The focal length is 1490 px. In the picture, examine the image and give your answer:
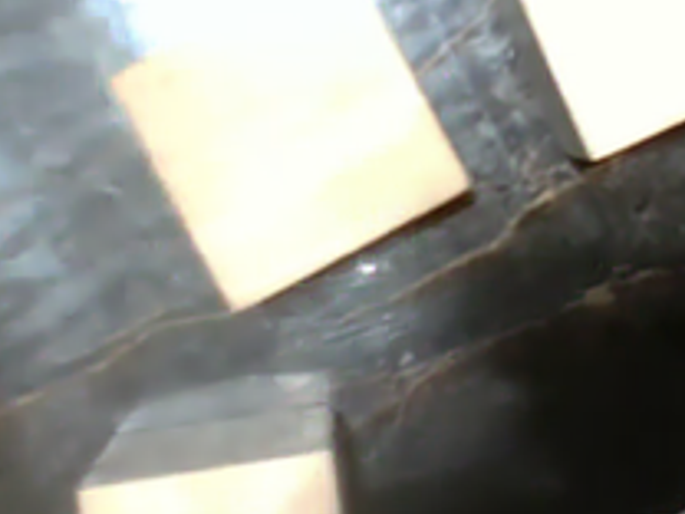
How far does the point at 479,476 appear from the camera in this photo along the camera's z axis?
0.33m

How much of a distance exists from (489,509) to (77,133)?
121 millimetres

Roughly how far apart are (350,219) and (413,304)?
0.181 feet

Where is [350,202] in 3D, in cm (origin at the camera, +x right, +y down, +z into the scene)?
(0.2, -1.0, 27.4)

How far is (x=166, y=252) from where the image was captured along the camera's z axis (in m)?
0.32

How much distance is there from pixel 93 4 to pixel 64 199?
0.04 meters

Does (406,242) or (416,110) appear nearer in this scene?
(416,110)

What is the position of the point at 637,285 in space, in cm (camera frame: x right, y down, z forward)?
(6.5, 0.6, 32.4)

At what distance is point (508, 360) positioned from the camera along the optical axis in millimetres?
326

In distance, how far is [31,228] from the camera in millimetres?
324

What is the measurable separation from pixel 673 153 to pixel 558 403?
0.06 meters

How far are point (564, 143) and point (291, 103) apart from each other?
69mm

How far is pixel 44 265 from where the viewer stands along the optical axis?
32.5cm

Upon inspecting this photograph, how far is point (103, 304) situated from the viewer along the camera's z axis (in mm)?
326

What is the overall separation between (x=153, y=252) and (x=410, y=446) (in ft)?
0.23

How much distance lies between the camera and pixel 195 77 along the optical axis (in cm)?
27.2

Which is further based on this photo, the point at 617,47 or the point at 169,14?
the point at 169,14

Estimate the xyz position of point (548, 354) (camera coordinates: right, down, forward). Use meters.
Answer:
(0.045, 0.021, 0.326)

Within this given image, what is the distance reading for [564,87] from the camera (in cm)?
27.3

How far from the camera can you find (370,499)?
0.33 m

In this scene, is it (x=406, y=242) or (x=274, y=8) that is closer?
(x=274, y=8)
